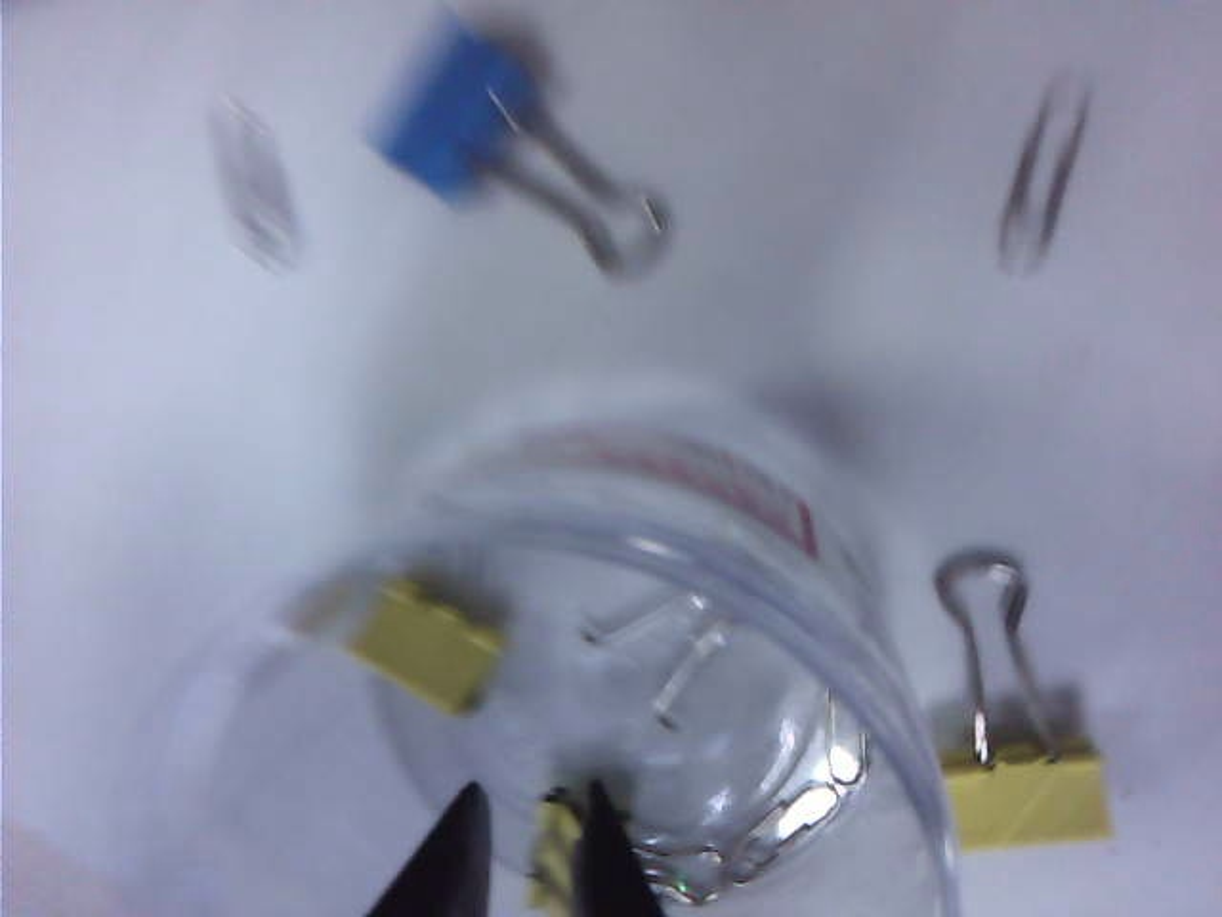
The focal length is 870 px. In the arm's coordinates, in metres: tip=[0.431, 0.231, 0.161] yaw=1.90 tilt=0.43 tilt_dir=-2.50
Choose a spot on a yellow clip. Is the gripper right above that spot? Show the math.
Yellow clip: at (417, 640)
Where the gripper would land: (630, 605)
Gap right in the picture ≈ -0.039 m
Gap up in the picture ≈ -0.007 m
Picture right, in the arm's axes = (cos(yaw), sin(yaw)) = (cos(1.90), sin(1.90)) = (-0.323, 0.946)
Picture up, in the arm's axes = (-sin(yaw), cos(yaw)) = (-0.946, -0.323)
Move = gap right × picture right + gap up × picture up = -0.039 × (-0.323, 0.946) + (-0.007) × (-0.946, -0.323) = (0.019, -0.035) m
New position = tip + move = (0.431, 0.231) + (0.019, -0.035) = (0.450, 0.196) m
Length of the move = √(0.019² + (-0.035)²) = 0.040 m
Lined up (within 0.02 m)? 0.040 ≥ 0.02, so no
